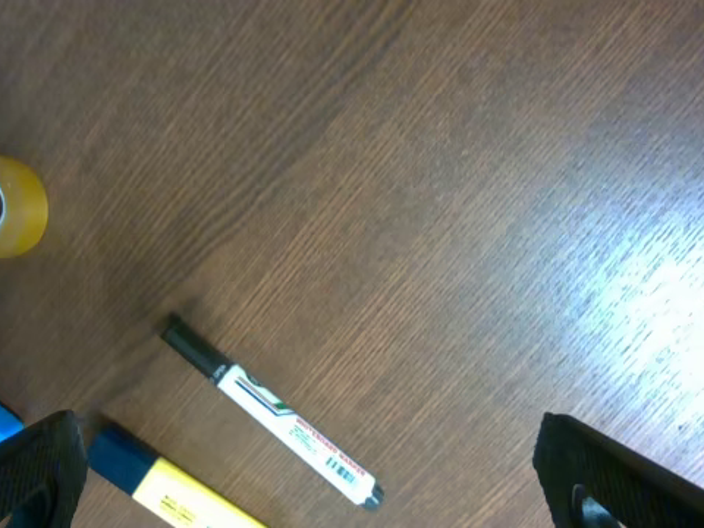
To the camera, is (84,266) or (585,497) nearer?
(585,497)

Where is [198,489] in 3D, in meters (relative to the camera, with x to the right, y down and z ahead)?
(-0.079, 0.116, 0.240)

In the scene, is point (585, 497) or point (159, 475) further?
point (159, 475)

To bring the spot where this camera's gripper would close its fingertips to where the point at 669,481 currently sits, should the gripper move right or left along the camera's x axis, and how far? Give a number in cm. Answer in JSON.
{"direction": "right", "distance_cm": 5.2}

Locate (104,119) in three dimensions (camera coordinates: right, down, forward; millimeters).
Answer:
(-128, -75, 236)

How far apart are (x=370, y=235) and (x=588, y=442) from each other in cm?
16.7

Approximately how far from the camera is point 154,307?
24.3cm

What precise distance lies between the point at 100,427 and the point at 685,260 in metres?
0.312

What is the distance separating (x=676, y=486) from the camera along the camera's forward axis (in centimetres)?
6.8

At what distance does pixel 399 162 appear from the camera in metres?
0.237

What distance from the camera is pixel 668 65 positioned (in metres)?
0.233

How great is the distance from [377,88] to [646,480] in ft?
0.667

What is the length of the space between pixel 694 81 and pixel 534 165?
81mm

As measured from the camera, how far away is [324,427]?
0.248 m

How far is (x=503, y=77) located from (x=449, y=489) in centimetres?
20.8

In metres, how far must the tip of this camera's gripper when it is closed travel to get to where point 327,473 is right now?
0.156

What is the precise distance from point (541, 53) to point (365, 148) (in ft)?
0.309

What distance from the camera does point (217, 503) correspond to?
9.45 inches

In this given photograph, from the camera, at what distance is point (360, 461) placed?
250 mm

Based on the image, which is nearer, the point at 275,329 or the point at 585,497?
the point at 585,497

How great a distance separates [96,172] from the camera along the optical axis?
23.8 cm

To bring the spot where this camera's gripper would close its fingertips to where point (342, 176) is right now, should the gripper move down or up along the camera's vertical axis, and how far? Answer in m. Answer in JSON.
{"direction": "up", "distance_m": 0.078}

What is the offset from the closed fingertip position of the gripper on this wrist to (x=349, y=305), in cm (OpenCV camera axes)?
(0.6, -1.3, 14.9)

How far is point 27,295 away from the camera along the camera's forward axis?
243 mm

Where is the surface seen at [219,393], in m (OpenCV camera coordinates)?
(-0.071, 0.069, 0.247)
